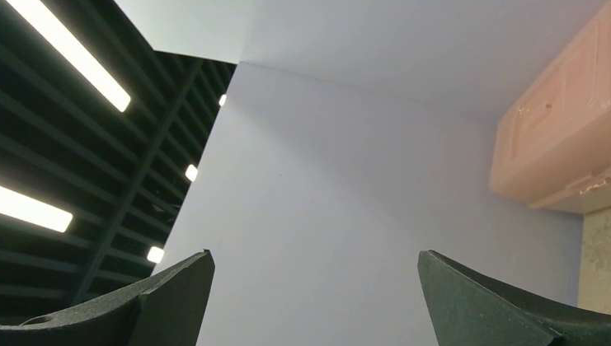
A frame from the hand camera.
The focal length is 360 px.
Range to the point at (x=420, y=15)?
About 25.4 in from the camera.
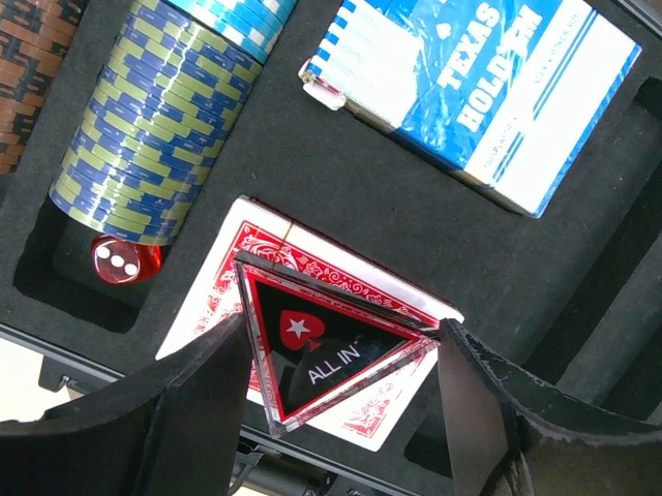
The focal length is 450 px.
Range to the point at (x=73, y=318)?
About 6.3 in from the camera.
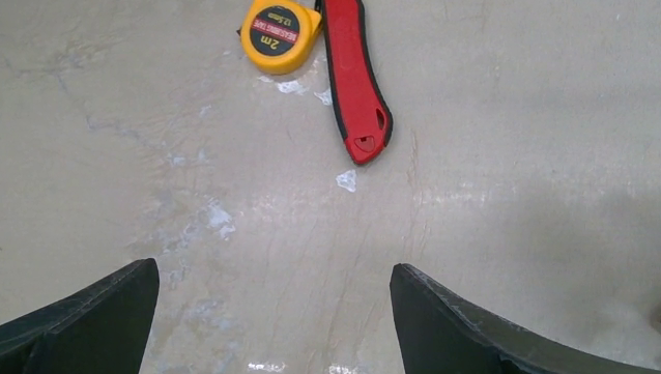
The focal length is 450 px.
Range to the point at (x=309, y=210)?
About 14.0 in from the camera.
